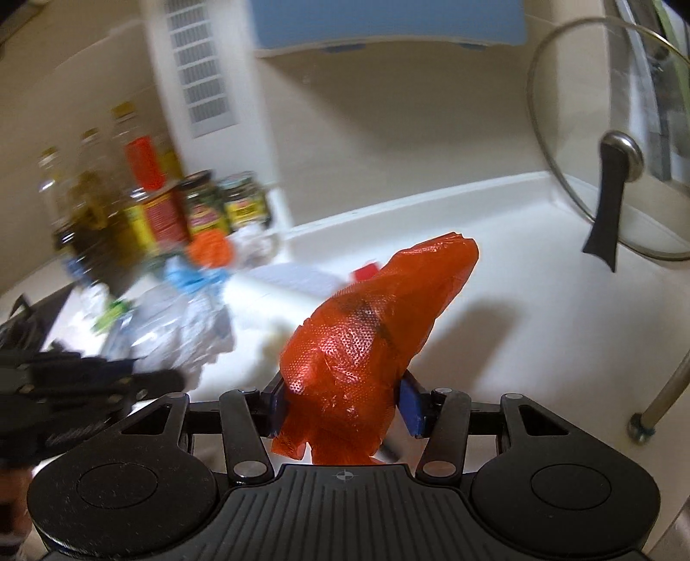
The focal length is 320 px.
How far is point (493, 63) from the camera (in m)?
0.311
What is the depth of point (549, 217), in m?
0.424
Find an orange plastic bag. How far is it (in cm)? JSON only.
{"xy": [366, 336], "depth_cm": 12.0}
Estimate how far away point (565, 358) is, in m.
0.234
